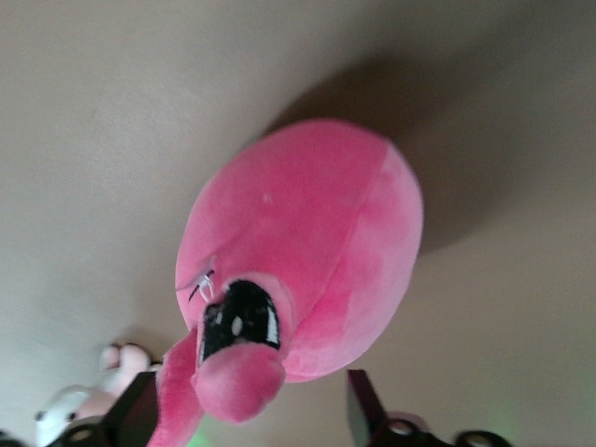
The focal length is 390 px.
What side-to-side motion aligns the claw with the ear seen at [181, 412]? Left by 3.6 cm.
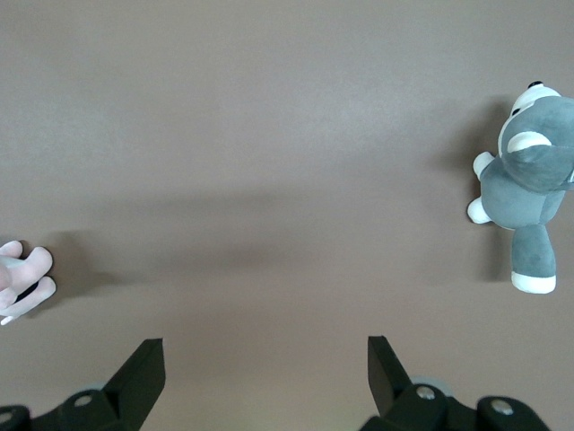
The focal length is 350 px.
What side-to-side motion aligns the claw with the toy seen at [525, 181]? Right by 30.9 cm.
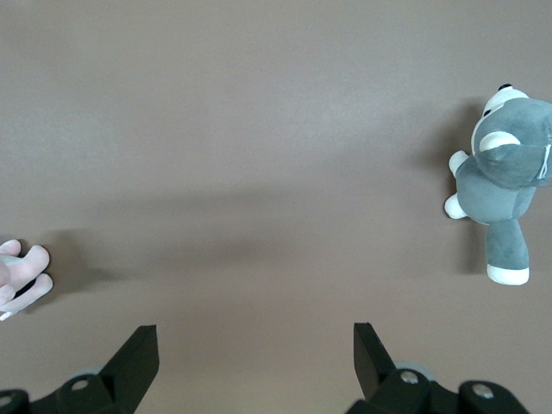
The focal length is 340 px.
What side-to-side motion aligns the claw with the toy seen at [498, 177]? Right by 30.1 cm.
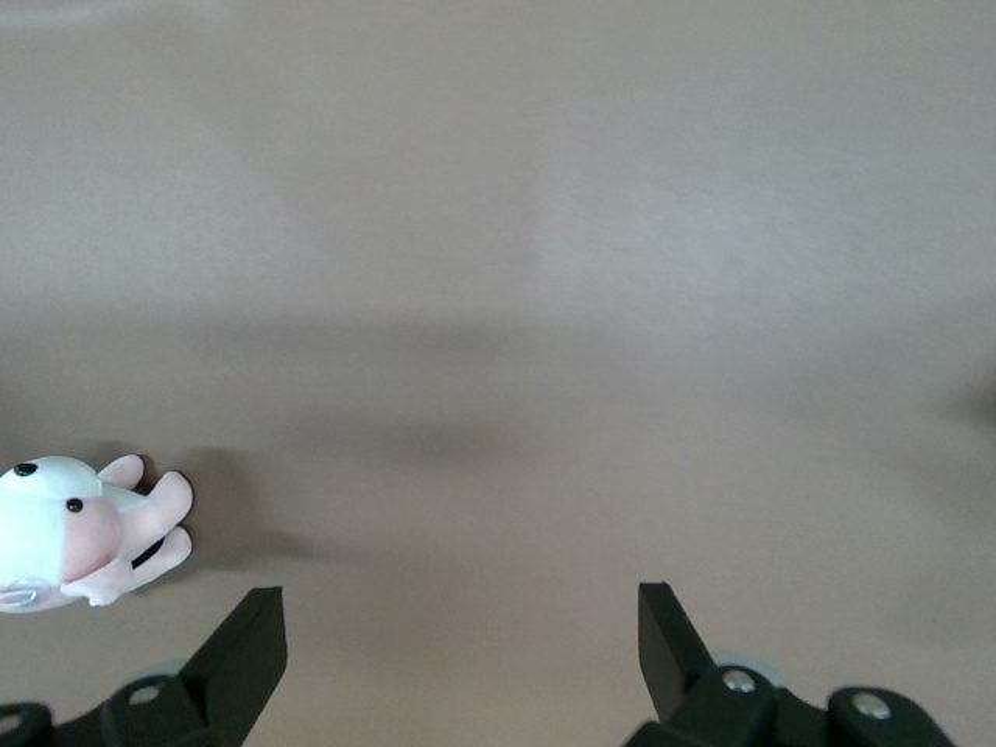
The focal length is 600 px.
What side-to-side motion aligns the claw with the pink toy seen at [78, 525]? Left by 29.9 cm.
